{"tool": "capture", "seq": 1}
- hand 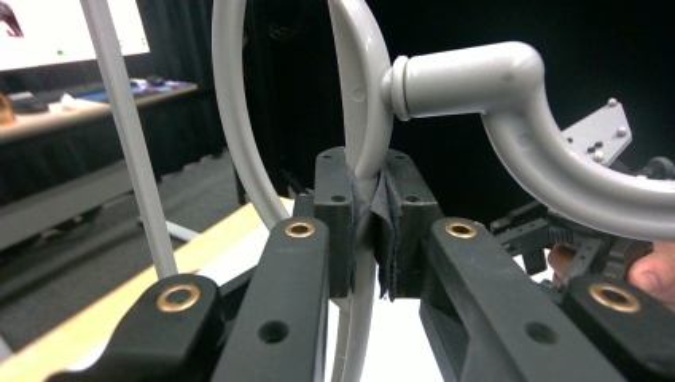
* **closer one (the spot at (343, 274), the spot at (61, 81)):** spot at (343, 274)
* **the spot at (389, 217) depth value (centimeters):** 9.1
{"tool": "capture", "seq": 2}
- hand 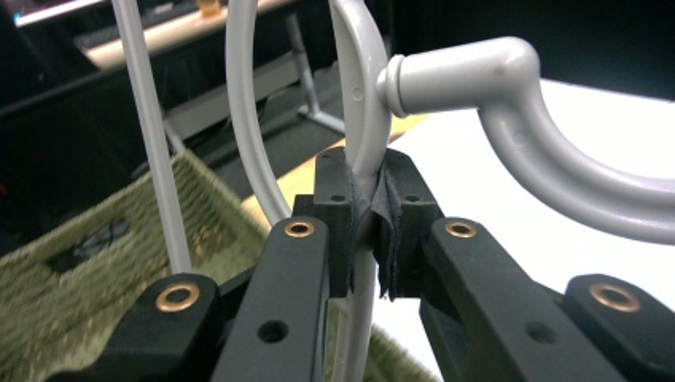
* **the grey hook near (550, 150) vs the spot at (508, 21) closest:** grey hook near (550, 150)
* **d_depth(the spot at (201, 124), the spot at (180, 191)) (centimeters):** 145.2
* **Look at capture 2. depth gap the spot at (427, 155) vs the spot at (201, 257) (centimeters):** 9.0
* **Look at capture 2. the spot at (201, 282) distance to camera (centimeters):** 6.4
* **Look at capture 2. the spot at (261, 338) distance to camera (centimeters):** 5.2
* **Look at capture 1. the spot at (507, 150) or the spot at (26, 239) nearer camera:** spot at (507, 150)
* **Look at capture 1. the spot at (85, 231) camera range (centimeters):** 182.7
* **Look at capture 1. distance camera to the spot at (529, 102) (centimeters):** 7.8
